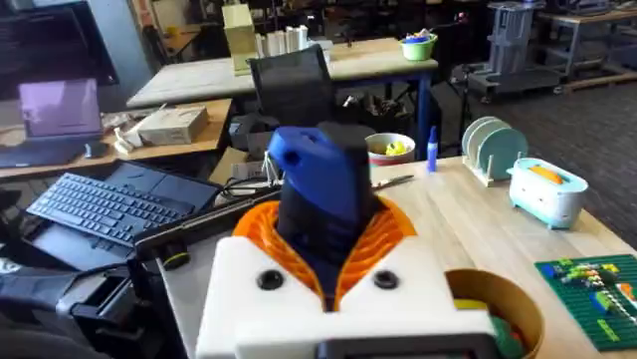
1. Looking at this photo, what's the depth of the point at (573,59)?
153.1 in.
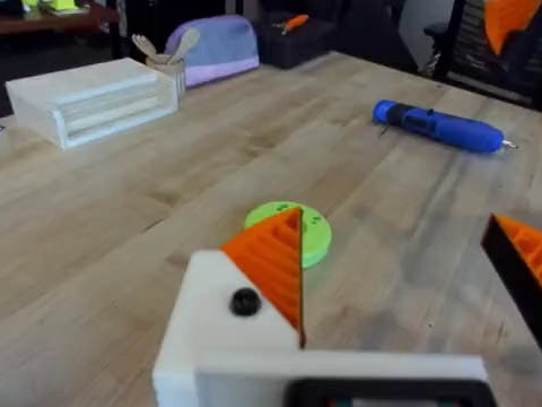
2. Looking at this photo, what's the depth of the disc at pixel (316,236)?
16.2 in.
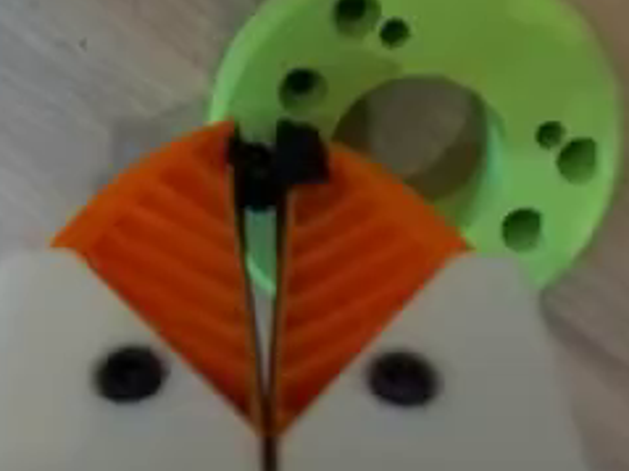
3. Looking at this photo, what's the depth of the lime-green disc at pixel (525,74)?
8.2 in.
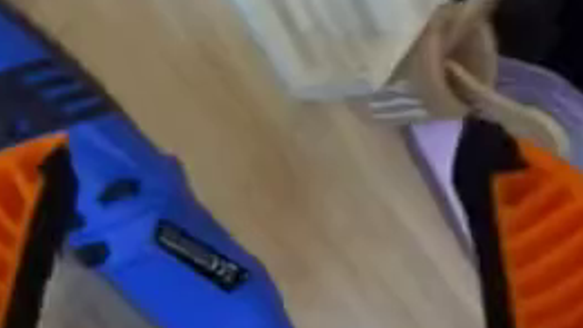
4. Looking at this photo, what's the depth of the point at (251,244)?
15.2 in.
